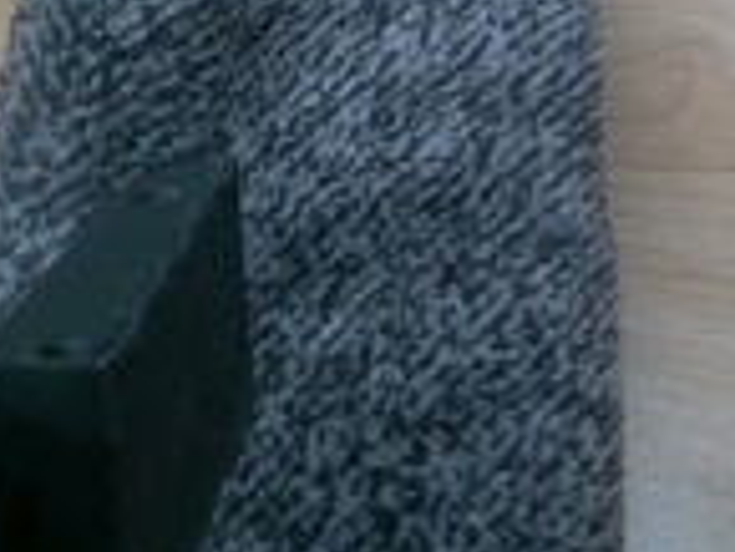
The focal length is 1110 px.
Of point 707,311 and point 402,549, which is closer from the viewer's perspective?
point 402,549

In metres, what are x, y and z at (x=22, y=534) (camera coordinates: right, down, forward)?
(-0.020, 0.015, 0.068)

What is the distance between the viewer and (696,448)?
0.469 ft

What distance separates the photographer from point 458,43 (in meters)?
0.111

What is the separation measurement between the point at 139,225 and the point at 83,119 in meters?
0.027

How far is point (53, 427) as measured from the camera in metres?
0.066

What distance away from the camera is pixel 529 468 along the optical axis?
97 mm

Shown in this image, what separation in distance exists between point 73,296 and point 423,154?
4.2cm

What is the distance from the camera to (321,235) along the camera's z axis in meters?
0.104

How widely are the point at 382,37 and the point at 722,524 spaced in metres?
0.076

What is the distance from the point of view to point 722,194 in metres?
0.158

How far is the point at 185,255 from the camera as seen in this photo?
0.257ft

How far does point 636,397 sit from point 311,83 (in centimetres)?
6.7

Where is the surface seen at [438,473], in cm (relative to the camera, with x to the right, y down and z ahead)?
(0.6, 1.7, 9.7)

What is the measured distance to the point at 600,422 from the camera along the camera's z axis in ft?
0.332

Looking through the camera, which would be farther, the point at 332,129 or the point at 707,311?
the point at 707,311
